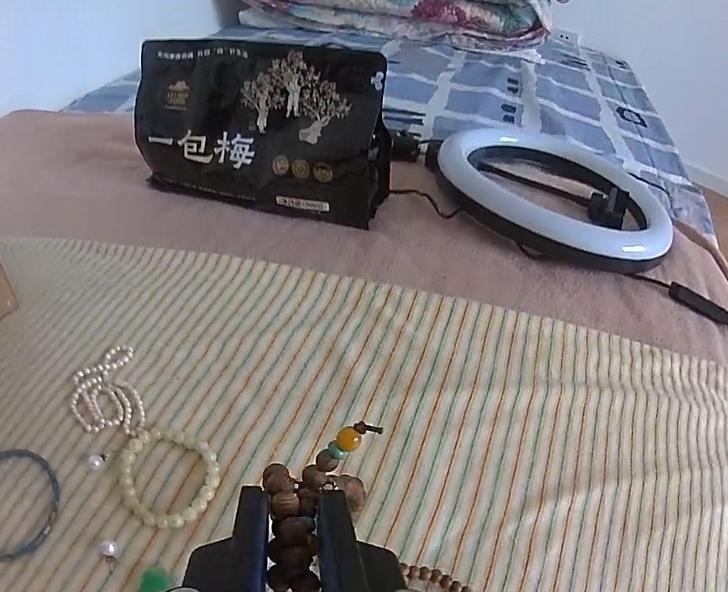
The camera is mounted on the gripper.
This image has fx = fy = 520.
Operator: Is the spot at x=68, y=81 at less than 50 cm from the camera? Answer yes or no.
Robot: no
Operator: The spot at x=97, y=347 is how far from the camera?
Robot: 31.8 cm
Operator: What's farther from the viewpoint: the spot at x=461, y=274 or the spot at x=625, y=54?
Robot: the spot at x=625, y=54
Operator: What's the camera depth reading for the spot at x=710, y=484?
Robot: 26.0 cm
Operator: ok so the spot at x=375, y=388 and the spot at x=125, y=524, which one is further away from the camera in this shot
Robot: the spot at x=375, y=388
